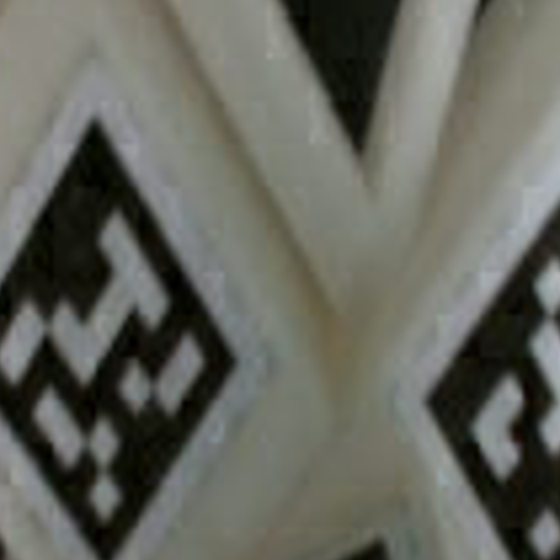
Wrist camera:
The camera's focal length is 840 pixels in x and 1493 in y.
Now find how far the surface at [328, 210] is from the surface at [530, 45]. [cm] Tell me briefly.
Around 2.3 cm, point to point.
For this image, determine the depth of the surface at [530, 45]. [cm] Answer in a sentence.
It's about 8.9 cm away.
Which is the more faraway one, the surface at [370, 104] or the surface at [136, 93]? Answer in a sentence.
The surface at [370, 104] is further.
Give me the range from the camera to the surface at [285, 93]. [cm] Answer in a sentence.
It's about 8.8 cm away.
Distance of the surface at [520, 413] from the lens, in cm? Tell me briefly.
8.7 cm from the camera.
